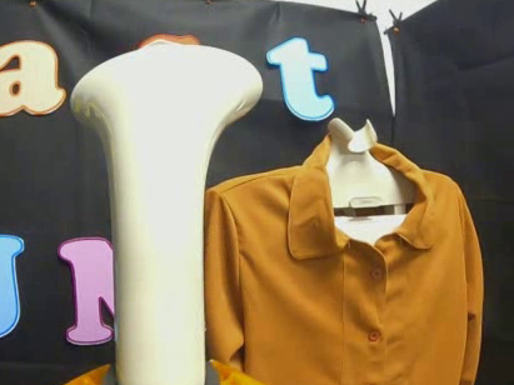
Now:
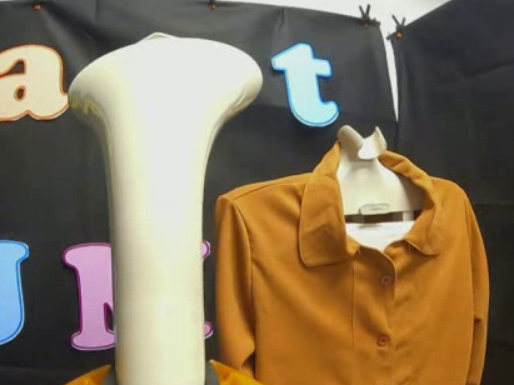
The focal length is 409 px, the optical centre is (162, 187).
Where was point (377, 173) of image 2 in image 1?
[367, 165]
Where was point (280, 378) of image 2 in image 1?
[269, 371]
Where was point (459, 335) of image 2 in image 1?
[453, 331]
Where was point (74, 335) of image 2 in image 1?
[69, 329]
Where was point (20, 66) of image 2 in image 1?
[15, 62]
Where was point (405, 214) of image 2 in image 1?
[397, 207]
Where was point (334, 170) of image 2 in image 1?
[324, 163]
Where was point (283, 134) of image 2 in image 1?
[276, 128]
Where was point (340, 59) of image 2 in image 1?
[336, 54]
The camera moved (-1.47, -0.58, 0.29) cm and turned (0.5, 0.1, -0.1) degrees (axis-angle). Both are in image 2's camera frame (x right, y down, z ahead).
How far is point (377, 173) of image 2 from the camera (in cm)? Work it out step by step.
In image 1: (367, 165)
Lens distortion: too large to triangulate
Depth by eye ≈ 51.1 cm
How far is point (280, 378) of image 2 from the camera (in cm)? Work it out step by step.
In image 1: (269, 371)
Lens distortion: too large to triangulate
Depth by eye ≈ 43.7 cm
